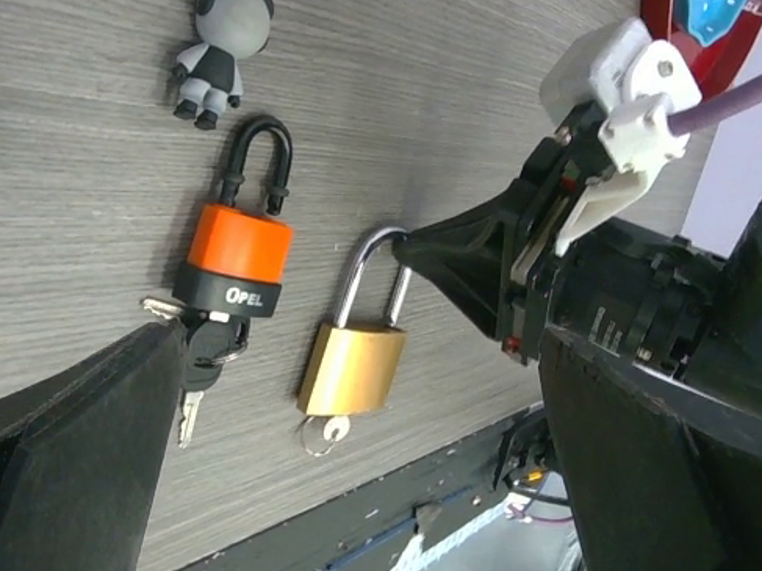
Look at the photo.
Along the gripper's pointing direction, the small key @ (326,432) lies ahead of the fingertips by 7.2 centimetres.
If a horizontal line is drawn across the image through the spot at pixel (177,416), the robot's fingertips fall above it.
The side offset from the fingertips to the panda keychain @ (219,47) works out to 5.2 centimetres to the left.
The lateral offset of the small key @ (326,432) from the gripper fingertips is 2.5 centimetres to the left.
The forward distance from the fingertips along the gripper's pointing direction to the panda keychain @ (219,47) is 12.1 centimetres.
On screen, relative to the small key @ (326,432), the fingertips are higher.
